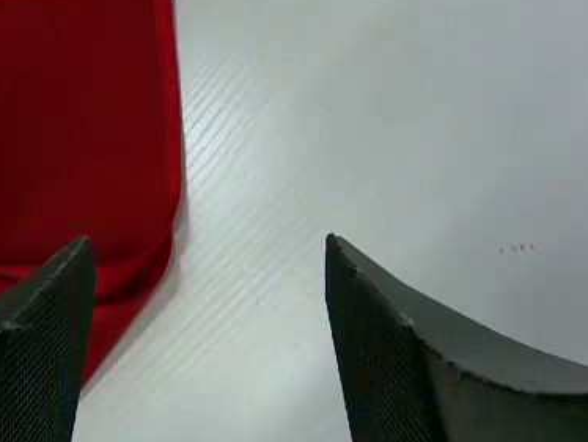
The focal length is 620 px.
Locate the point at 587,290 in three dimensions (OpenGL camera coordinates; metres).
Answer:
(0.116, -0.027, -0.264)

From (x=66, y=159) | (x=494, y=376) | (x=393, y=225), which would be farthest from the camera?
(x=66, y=159)

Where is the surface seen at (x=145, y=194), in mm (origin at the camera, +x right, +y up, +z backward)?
(-74, 13, -299)

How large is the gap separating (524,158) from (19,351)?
0.228m

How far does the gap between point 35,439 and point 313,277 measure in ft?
0.645

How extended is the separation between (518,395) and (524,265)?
219mm

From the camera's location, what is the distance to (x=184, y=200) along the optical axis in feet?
0.973

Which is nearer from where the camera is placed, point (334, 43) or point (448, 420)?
point (448, 420)

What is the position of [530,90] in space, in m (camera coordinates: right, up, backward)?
(0.097, 0.055, -0.264)

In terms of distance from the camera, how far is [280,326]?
29.0 cm

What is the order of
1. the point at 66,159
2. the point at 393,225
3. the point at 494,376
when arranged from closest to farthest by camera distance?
the point at 494,376, the point at 393,225, the point at 66,159

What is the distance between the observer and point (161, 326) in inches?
11.91

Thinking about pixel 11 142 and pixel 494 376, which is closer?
pixel 494 376

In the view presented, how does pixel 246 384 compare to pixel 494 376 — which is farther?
pixel 246 384

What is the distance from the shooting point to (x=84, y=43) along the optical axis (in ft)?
0.992

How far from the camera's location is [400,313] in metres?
0.097

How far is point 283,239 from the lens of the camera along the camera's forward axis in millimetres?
288

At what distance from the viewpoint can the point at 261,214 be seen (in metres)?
0.289

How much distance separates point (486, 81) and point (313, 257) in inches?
4.19

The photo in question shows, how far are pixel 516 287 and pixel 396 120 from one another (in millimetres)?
85

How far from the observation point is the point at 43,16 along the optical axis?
1.004ft

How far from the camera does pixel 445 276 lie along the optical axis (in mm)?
275

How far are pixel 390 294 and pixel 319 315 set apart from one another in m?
0.181
